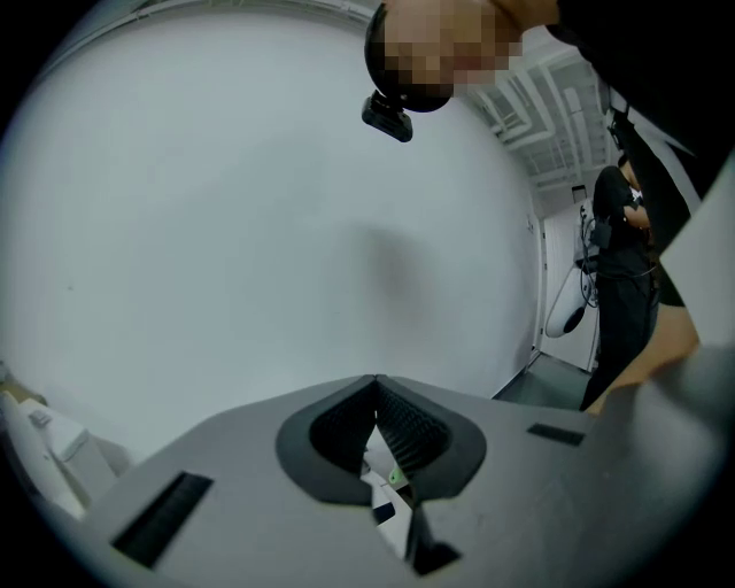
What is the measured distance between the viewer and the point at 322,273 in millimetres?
408

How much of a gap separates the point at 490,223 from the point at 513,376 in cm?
124.7

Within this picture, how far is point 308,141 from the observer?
36.9cm

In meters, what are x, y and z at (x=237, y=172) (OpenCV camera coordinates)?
(-0.308, -0.280, 0.297)

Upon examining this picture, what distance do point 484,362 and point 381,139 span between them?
1132 millimetres

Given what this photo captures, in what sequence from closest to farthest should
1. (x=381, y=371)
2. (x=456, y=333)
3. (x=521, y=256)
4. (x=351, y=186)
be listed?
1. (x=351, y=186)
2. (x=381, y=371)
3. (x=456, y=333)
4. (x=521, y=256)

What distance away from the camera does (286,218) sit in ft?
1.188

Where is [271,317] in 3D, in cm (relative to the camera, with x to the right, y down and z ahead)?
(-21.8, 5.6, 35.6)

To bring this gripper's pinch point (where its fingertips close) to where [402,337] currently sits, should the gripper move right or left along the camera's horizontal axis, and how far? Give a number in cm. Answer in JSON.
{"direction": "right", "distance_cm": 9.6}

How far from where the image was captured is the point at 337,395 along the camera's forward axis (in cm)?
8.3

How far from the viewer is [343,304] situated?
1.435 ft

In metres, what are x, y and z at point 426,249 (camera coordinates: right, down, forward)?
(0.196, -0.147, 0.569)

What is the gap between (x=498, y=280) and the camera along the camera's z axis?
85.8 cm

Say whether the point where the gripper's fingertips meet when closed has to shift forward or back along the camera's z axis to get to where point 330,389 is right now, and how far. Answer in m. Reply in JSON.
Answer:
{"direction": "back", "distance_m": 0.020}

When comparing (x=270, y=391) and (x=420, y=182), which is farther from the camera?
(x=420, y=182)

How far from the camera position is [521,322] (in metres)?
1.124

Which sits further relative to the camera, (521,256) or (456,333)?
(521,256)

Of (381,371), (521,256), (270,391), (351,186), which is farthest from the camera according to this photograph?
(521,256)

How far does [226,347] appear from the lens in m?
0.310

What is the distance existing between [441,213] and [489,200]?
0.528 m

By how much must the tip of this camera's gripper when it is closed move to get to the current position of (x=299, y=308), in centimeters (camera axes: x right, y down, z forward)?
(-17.1, -1.7, 27.5)

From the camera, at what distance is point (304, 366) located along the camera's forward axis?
39.5cm

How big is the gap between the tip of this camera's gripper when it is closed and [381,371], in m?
0.433

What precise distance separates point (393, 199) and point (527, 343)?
1.776 metres

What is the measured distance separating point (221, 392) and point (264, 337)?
0.181 m

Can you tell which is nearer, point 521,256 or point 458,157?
point 458,157

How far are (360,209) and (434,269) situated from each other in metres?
0.327
